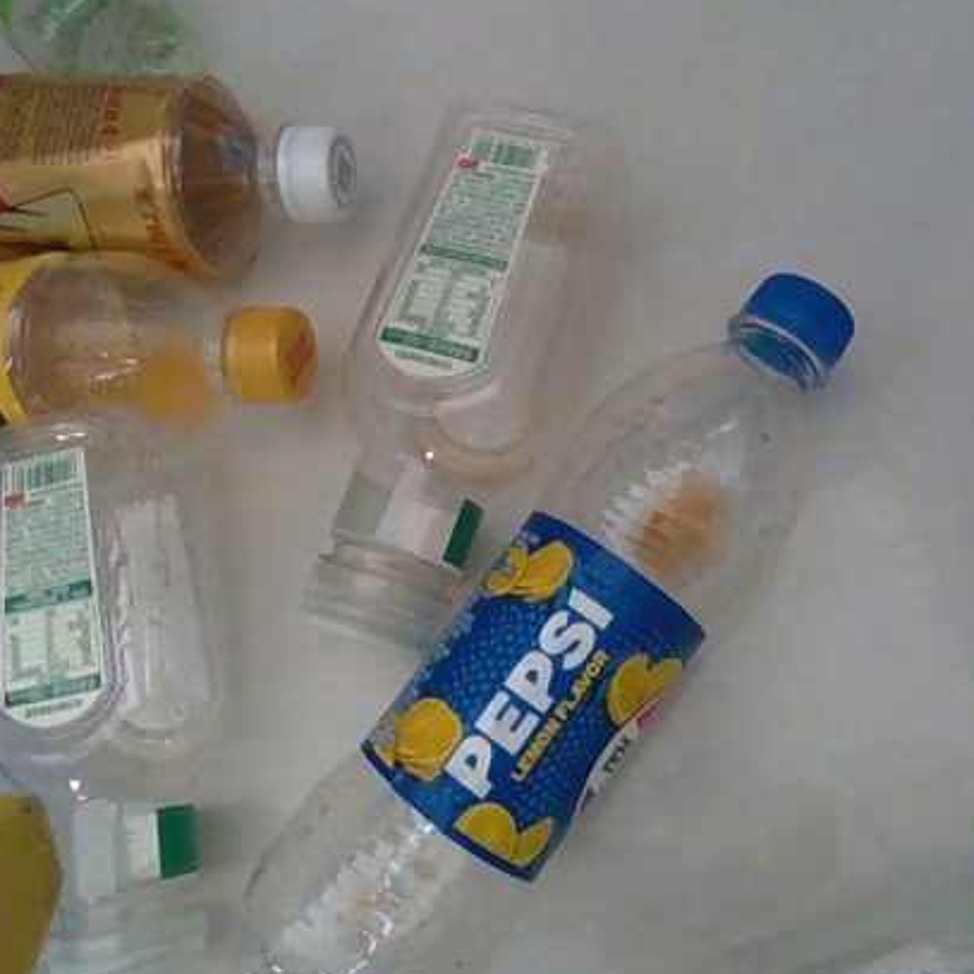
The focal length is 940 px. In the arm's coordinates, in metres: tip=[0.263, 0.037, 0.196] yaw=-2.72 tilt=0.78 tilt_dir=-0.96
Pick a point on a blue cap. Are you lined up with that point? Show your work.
Blue cap: at (788, 305)
Spot straight below the gripper: (633, 816)
Gap right in the picture ~ 0.049 m
Gap up in the picture ~ 0.133 m
Picture right, in the arm's axes = (cos(yaw), sin(yaw)) = (cos(-2.72), sin(-2.72)) = (-0.912, -0.409)
Picture up, in the arm's axes = (-sin(yaw), cos(yaw)) = (0.409, -0.912)
Move = gap right * picture right + gap up * picture up = 0.049 * (-0.912, -0.409) + 0.133 * (0.409, -0.912) = (0.010, -0.141) m
Target = tip + move = (0.263, 0.037) + (0.010, -0.141) = (0.273, -0.104) m
Distance to move = sqrt(0.010**2 + (-0.141)**2) = 0.141 m
Lined up (within 0.02 m)? 0.141 >= 0.02, so no
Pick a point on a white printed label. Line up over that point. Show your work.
White printed label: at (439, 329)
Spot straight below the gripper: (633, 816)
Gap right in the picture ~ -0.044 m
Gap up in the picture ~ 0.126 m
Picture right, in the arm's axes = (cos(yaw), sin(yaw)) = (cos(-2.72), sin(-2.72)) = (-0.912, -0.409)
Picture up, in the arm's axes = (-sin(yaw), cos(yaw)) = (0.409, -0.912)
Move = gap right * picture right + gap up * picture up = -0.044 * (-0.912, -0.409) + 0.126 * (0.409, -0.912) = (0.092, -0.097) m
Target = tip + move = (0.263, 0.037) + (0.092, -0.097) = (0.355, -0.060) m
Distance to move = sqrt(0.092**2 + (-0.097)**2) = 0.134 m
Already lined up (within 0.02 m)? 0.134 >= 0.02, so no
